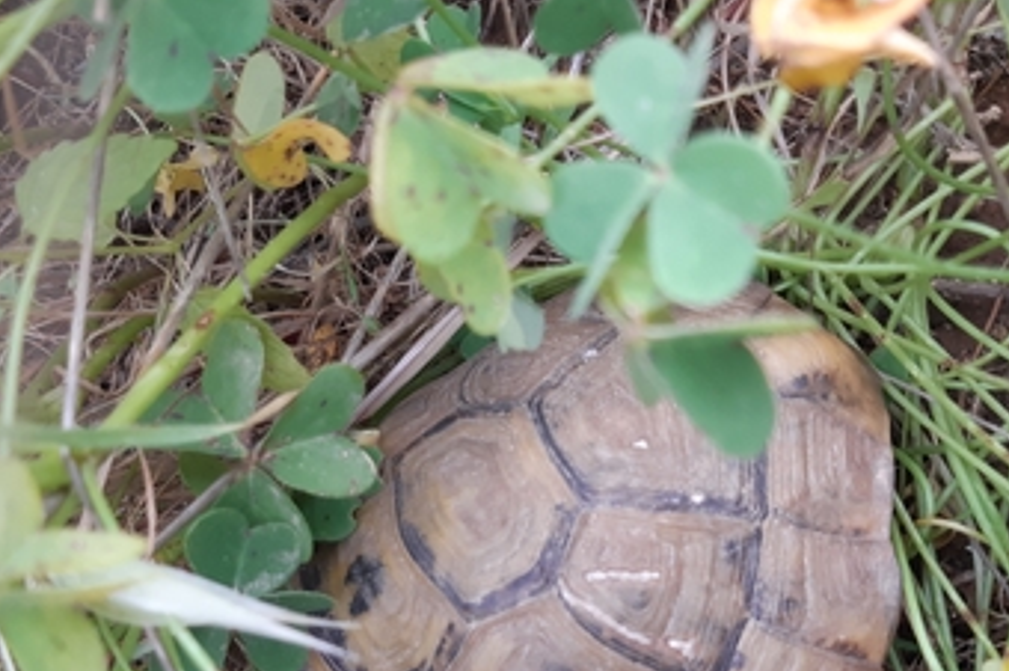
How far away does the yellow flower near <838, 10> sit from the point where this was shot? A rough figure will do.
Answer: 32 centimeters
